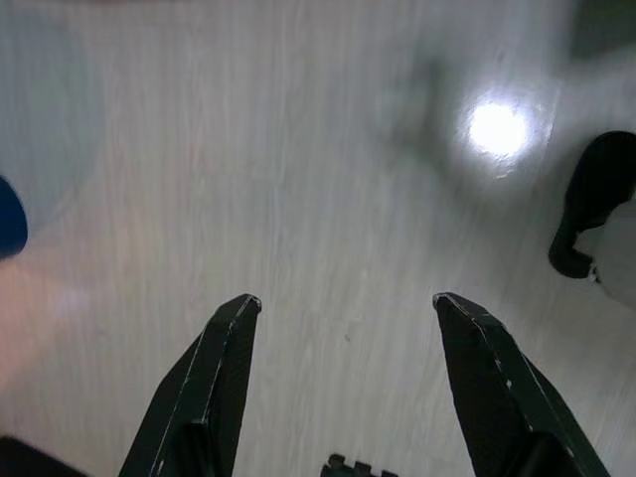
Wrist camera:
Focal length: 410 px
Camera distance of the spot at pixel <199, 15>?

about 65.0 cm

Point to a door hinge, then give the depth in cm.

I don't see any door hinge in this image.

Locate the pale wood-grain floor and estimate the distance from the camera (cm).

<328, 179>, 64.9 cm

